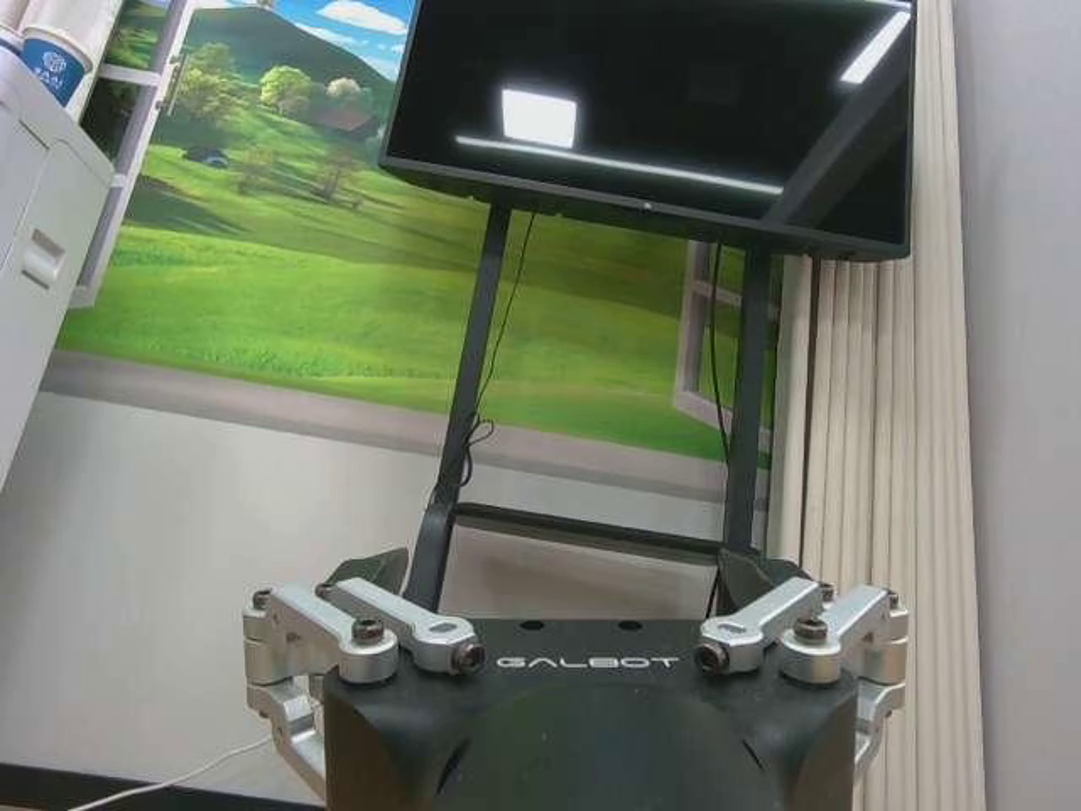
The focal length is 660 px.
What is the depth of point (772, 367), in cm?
133.0
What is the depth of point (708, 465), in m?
1.29
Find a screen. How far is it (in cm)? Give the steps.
Pixel: (651, 100)
Endpoints: (389, 123), (909, 130)
Size in the image = √((909 − 389)² + (130 − 123)²) = 520 px
Real size ≈ 93.7 cm
Depth = focal length × real size / size in the image = 660 × 93.7 / 520 = 118.9 cm
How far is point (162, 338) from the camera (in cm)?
124.9
